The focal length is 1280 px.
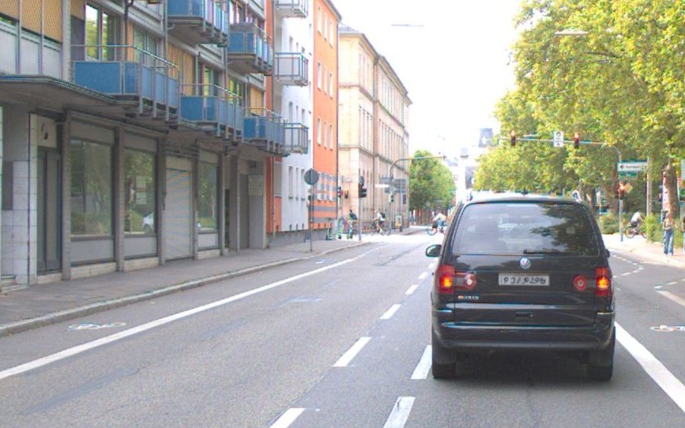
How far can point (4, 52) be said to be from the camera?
2493cm

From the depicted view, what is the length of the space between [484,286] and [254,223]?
134 feet

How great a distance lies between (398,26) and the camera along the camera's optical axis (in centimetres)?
5152

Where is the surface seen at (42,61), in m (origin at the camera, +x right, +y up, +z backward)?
(-6.02, 2.93, -26.91)

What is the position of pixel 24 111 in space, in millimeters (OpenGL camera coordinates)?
(-6149, 1908, -25973)

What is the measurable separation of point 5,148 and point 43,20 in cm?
275

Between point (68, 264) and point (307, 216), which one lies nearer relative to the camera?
point (68, 264)

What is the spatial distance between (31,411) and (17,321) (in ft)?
28.9

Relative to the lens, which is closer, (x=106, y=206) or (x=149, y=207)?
(x=106, y=206)

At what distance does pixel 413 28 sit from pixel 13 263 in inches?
1112

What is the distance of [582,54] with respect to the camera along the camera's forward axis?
6294 centimetres

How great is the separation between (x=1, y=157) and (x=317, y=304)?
6442mm

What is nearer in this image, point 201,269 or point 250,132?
point 201,269

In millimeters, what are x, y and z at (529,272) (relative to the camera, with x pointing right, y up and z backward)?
(1651, -494, -11212)

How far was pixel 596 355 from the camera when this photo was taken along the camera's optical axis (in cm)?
1167

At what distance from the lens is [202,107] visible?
36.3 metres

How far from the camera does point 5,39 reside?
2499 centimetres

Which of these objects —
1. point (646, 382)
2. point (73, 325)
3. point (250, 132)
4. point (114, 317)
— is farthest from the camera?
point (250, 132)

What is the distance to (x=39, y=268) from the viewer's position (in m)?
26.4

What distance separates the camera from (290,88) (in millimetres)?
57358

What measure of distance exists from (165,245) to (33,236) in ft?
33.7

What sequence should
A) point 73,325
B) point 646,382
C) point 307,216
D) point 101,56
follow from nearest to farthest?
point 646,382 < point 73,325 < point 101,56 < point 307,216

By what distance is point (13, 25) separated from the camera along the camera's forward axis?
84.2ft
